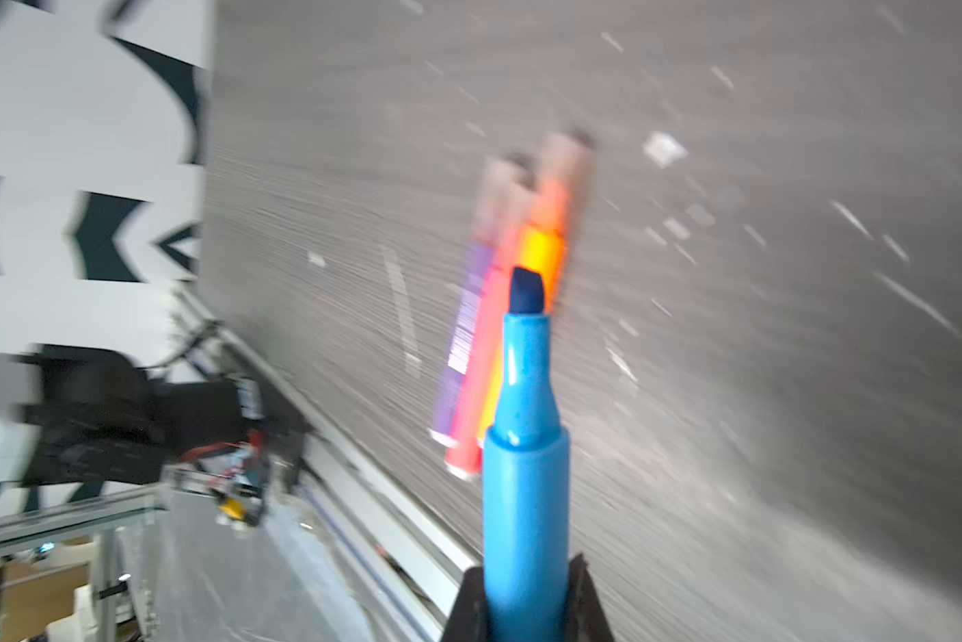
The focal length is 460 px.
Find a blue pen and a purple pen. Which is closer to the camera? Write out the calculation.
Blue pen: at (528, 443), depth: about 7.3 cm
Purple pen: at (505, 183), depth: about 20.6 cm
Depths: 7.3 < 20.6
Closer to the camera: blue pen
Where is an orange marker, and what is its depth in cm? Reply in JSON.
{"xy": [564, 161], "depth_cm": 19.7}
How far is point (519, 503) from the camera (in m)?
0.073
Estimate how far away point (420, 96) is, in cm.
26.4
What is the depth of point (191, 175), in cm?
59.7
